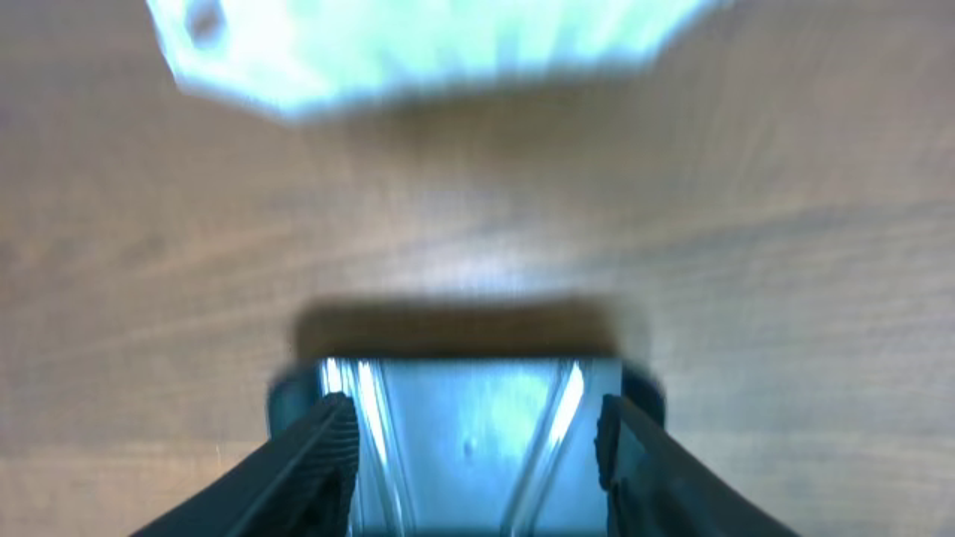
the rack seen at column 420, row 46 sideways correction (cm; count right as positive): -3
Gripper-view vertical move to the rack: up
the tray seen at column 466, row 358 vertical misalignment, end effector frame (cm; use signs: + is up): -9
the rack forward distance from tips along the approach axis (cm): 15
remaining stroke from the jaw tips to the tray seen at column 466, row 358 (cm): 13
